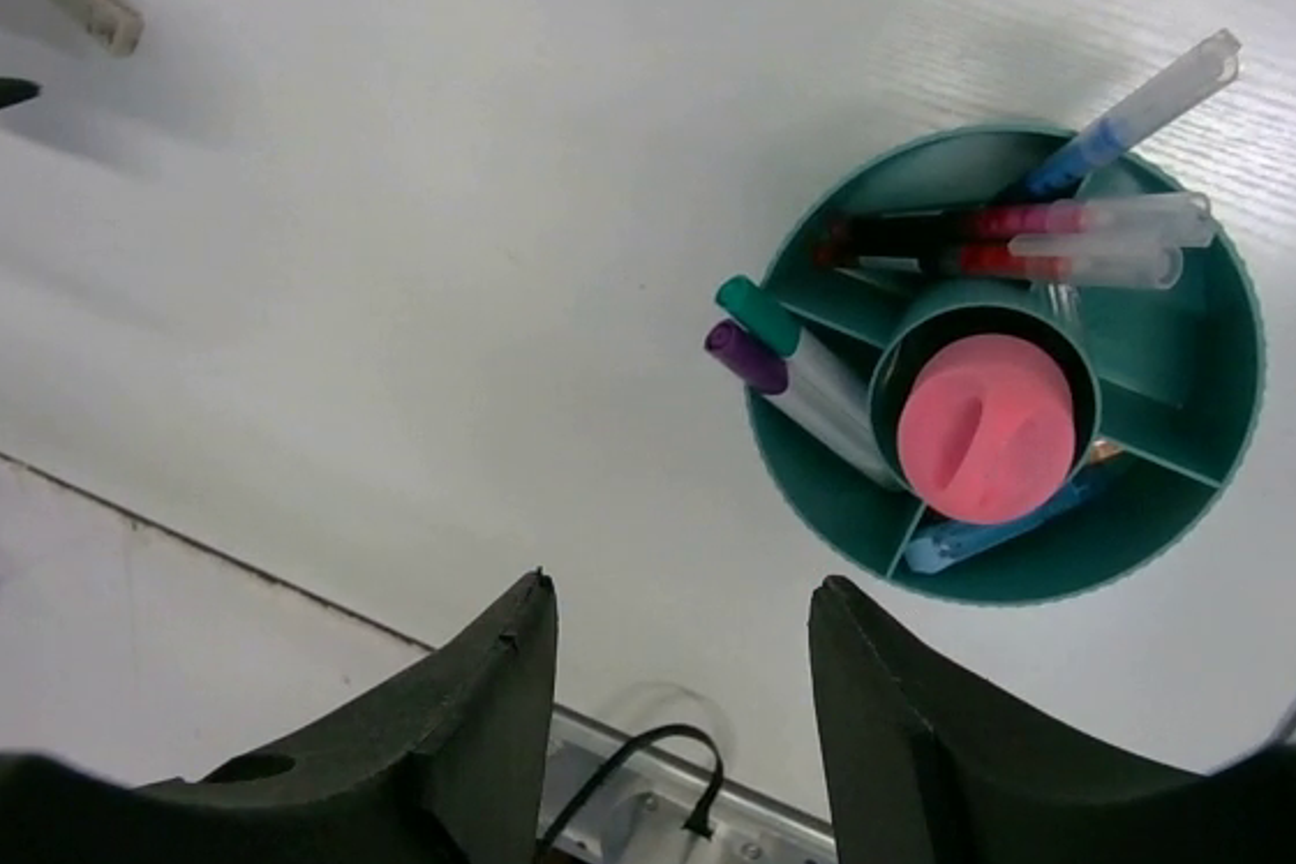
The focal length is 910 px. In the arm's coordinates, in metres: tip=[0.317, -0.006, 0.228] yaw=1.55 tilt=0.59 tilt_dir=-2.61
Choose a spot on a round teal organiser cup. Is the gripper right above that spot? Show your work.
Round teal organiser cup: pixel (1163, 368)
Where the gripper would land: (855, 356)
Offset right in the picture ≈ 0.100 m
Offset up in the picture ≈ -0.009 m
Picture right, in the arm's axes = (cos(yaw), sin(yaw)) = (cos(1.55), sin(1.55)) = (0.021, 1.000)
Picture up, in the arm's axes = (-sin(yaw), cos(yaw)) = (-1.000, 0.021)
Move = offset right × picture right + offset up × picture up = 0.100 × (0.021, 1.000) + (-0.009) × (-1.000, 0.021) = (0.011, 0.100) m
New position = tip + move = (0.317, -0.006) + (0.011, 0.100) = (0.328, 0.094) m
Distance to move = √(0.011² + 0.100²) = 0.101 m
Lined up (within 0.02 m)? 0.101 ≥ 0.02, so no
